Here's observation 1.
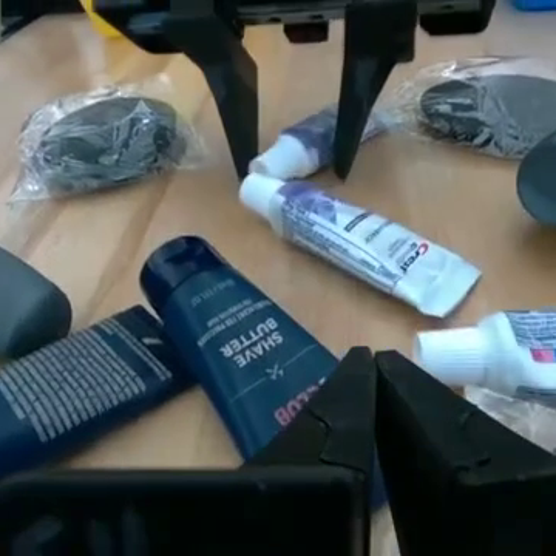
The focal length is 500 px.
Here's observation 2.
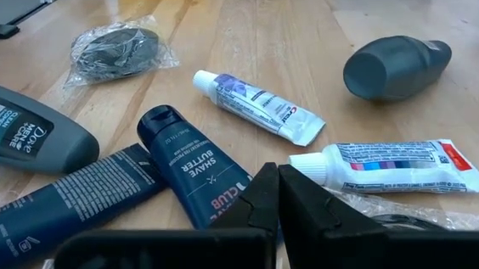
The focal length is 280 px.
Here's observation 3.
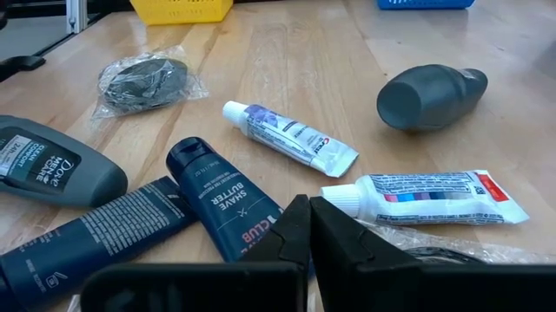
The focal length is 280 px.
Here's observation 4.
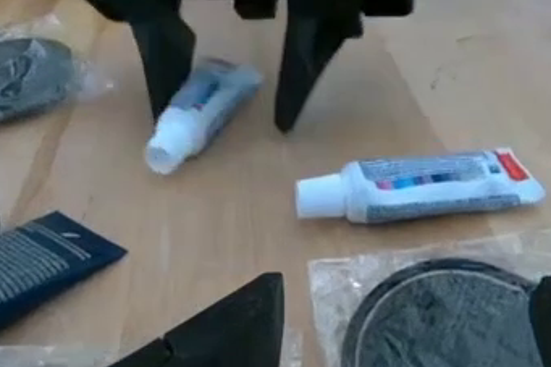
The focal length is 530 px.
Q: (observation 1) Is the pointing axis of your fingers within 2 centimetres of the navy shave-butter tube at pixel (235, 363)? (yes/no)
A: No
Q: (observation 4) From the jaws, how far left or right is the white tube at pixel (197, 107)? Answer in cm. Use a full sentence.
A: To be in line with the white tube at pixel (197, 107), the fingertips should slide 8.5 centimetres left.
